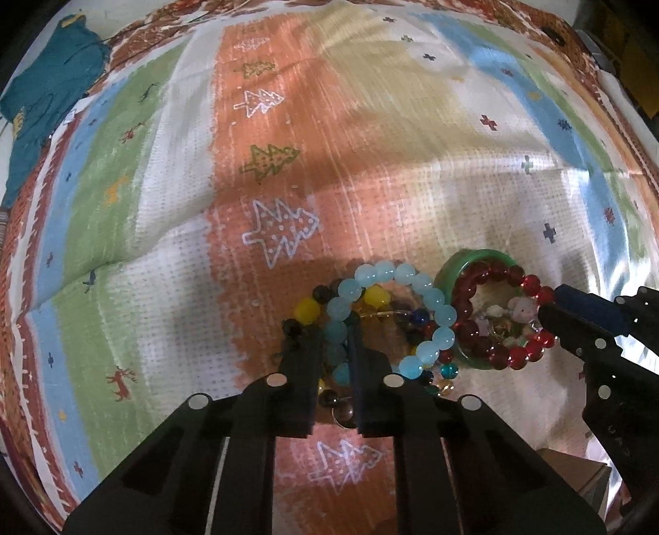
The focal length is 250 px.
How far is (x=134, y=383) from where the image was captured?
113mm

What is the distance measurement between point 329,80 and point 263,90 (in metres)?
0.059

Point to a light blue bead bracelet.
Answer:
(428, 296)

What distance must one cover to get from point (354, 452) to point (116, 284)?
0.175 meters

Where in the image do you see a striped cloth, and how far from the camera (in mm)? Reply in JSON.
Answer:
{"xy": [370, 136], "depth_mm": 156}

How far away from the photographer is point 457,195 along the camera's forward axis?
5.62 inches

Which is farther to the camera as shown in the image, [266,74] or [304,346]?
[266,74]

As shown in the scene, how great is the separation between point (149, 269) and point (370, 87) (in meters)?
0.217

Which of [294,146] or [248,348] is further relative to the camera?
[294,146]

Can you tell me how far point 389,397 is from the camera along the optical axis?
7.2 centimetres

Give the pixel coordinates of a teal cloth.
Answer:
[45,103]

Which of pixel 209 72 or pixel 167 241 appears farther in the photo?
pixel 209 72

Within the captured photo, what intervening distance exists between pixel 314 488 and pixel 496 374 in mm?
124

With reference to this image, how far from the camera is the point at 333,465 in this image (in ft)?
0.351

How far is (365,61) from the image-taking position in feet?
0.613

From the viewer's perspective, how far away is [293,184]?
13.9cm

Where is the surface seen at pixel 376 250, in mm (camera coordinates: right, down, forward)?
(24, -12, 139)

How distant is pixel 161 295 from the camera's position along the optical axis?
0.124 m

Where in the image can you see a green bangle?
[446,275]

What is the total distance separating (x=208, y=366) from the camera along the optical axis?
0.118 meters

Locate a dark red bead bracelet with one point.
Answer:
(486, 273)

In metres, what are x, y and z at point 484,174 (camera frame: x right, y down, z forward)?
(0.104, -0.067, 0.143)
